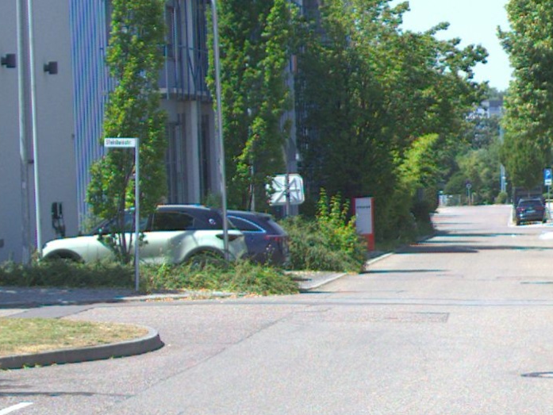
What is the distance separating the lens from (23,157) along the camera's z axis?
54697mm

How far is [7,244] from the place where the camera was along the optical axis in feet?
173

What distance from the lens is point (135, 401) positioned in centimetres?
2368

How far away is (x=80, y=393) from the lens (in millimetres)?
24503

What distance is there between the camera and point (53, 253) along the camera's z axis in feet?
165

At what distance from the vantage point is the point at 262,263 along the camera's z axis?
1970 inches

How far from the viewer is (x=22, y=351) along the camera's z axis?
2843cm

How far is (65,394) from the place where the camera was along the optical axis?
2454 cm
